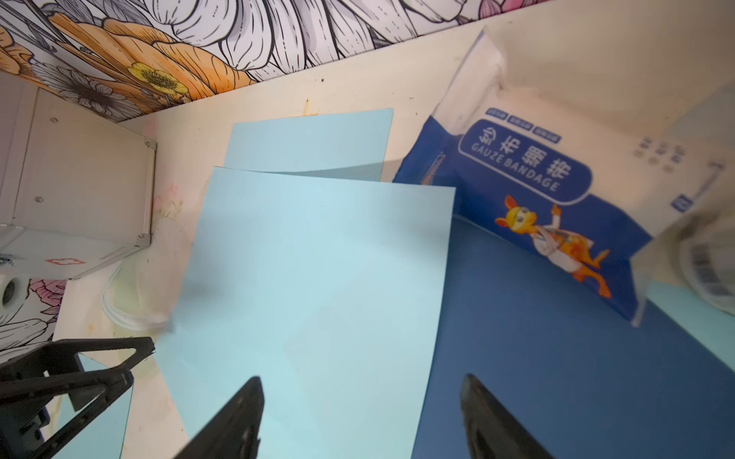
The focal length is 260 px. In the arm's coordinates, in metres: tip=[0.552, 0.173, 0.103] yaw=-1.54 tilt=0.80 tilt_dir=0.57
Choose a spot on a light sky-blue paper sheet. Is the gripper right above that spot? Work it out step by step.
Light sky-blue paper sheet: at (310, 305)
Going straight down, the gripper lands at: (425, 345)
Offset right in the image ≈ -0.097 m
Offset up in the image ≈ 0.022 m
Image right, in the arm's axes = (cos(yaw), sin(yaw)) = (cos(-1.54), sin(-1.54)) = (0.031, -1.000)
Image up, in the arm's axes = (-sin(yaw), cos(yaw)) = (1.000, 0.031)
Move = offset right × image right + offset up × image up = -0.097 × (0.031, -1.000) + 0.022 × (1.000, 0.031) = (0.019, 0.098) m
Target = tip + move = (0.552, 0.173) + (0.019, 0.098) = (0.571, 0.271) m
Length of the move = √(0.019² + 0.098²) = 0.100 m
Lined up (within 0.02 m)? 0.100 ≥ 0.02, so no
